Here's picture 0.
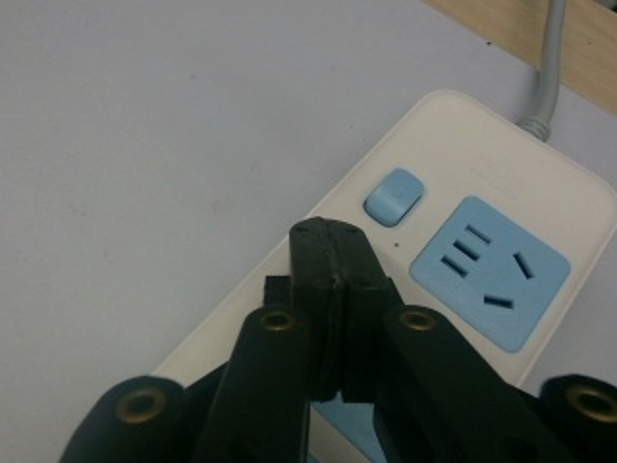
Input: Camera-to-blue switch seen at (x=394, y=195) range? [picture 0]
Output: 12.0 centimetres.
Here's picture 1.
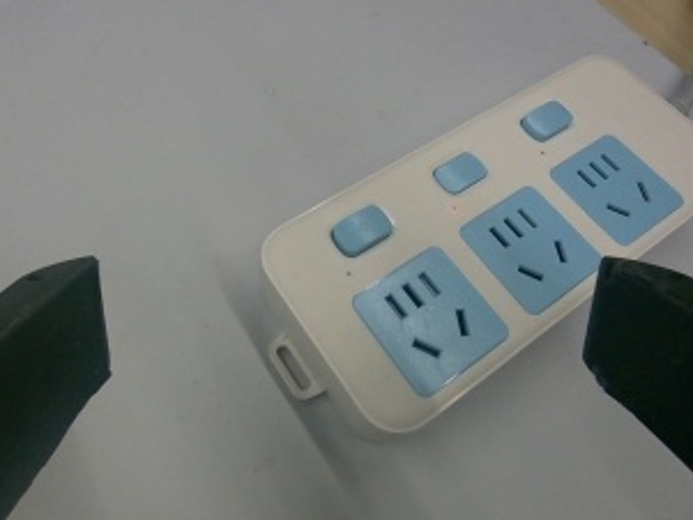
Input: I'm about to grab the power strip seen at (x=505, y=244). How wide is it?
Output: 6.8 centimetres.
